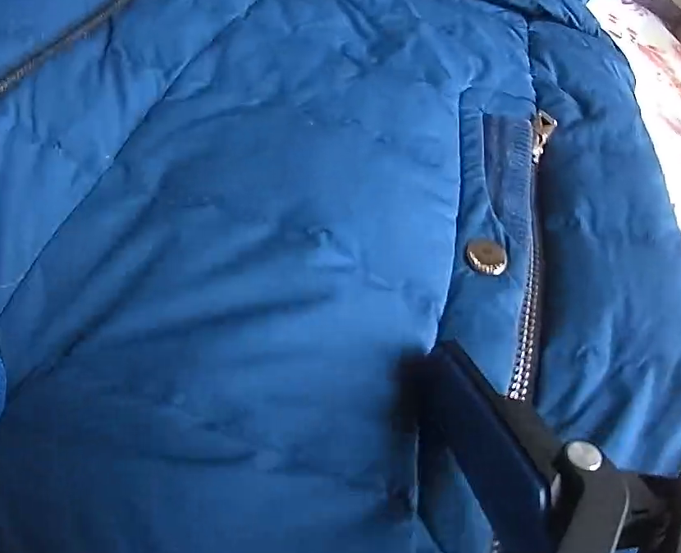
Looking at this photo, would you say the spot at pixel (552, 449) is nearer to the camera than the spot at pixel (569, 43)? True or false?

True.

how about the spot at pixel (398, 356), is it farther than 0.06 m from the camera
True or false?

True.

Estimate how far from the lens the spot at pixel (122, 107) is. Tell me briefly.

Maybe 0.116 m.

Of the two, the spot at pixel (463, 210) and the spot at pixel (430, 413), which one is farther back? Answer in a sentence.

The spot at pixel (463, 210) is deeper.

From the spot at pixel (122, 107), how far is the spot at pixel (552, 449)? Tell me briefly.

roughly 0.123 m

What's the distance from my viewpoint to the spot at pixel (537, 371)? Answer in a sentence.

The camera is 0.121 m from the spot at pixel (537, 371).

